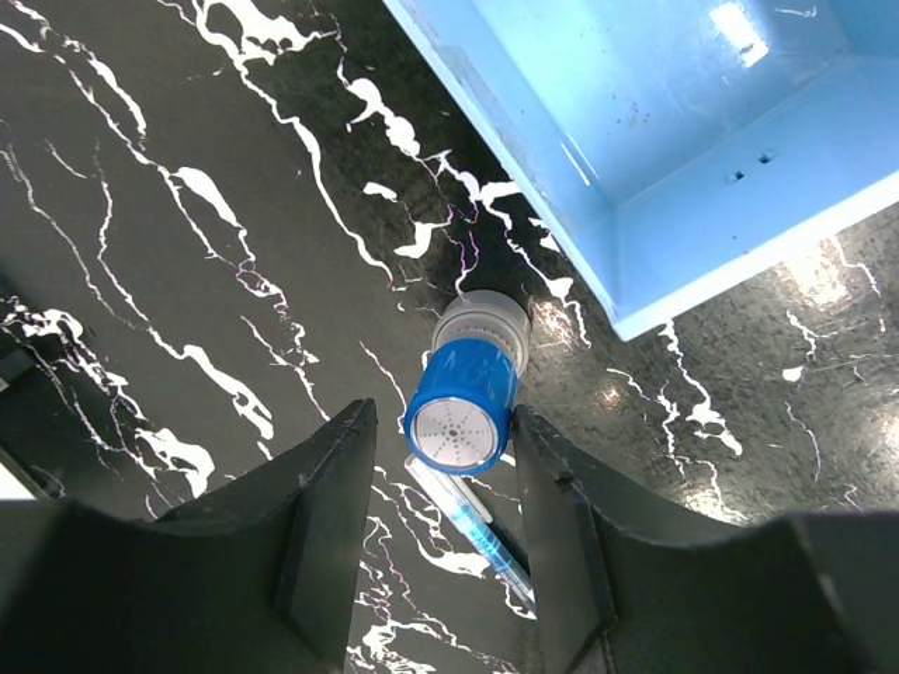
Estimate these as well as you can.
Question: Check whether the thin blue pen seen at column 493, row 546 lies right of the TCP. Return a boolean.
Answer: True

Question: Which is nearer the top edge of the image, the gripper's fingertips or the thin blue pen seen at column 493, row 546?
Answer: The gripper's fingertips

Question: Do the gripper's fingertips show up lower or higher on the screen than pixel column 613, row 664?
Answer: Higher

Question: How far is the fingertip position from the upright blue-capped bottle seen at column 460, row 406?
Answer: 1.3 cm

